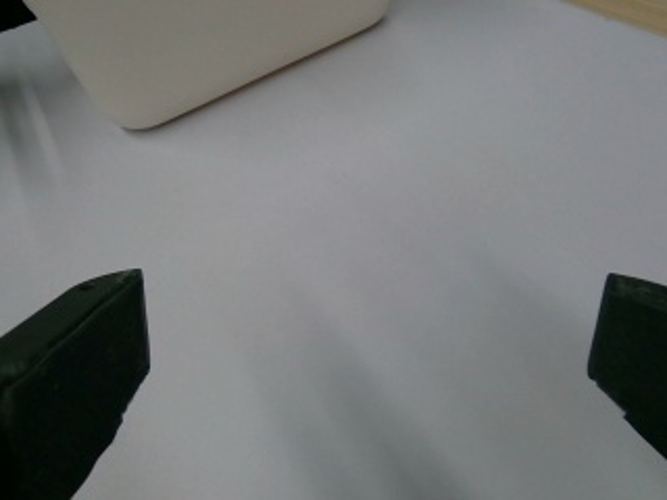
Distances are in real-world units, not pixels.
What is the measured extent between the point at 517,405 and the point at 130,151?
0.923 feet

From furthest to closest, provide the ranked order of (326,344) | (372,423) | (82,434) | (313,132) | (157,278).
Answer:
(313,132) → (157,278) → (326,344) → (372,423) → (82,434)

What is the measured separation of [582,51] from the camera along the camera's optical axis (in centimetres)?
31.6

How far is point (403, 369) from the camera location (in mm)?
191

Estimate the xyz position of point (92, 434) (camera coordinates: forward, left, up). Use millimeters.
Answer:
(70, 38, -29)

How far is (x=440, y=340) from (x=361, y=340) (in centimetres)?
3.4

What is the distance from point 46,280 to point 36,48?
300mm

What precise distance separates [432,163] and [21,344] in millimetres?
236

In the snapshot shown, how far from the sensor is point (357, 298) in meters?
0.215

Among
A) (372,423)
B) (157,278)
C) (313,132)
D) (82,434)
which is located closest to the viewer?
(82,434)

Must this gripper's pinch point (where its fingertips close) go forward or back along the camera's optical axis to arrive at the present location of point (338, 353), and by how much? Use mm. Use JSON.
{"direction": "forward", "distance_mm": 87}

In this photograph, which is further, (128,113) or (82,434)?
(128,113)

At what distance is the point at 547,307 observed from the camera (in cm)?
20.0

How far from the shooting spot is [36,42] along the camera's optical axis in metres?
0.430

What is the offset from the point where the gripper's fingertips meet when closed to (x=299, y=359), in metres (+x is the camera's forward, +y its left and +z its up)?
(0.087, 0.021, -0.040)

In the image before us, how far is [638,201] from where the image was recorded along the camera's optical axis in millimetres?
230

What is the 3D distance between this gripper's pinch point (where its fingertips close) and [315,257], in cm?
12.2

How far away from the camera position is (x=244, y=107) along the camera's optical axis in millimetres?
323

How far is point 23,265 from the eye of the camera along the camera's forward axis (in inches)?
10.07

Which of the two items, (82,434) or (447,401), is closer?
(82,434)

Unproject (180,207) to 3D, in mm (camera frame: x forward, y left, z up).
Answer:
(268, 92, 25)

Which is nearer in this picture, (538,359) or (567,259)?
(538,359)

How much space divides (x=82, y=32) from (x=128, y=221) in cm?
11.0

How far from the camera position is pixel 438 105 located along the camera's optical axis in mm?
298

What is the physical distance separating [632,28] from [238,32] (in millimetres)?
277

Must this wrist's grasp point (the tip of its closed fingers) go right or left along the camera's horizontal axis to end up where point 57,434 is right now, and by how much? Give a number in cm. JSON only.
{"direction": "left", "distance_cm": 4.5}

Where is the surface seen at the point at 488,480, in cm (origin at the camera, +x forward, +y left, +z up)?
(16.2, -5.6, -8.2)
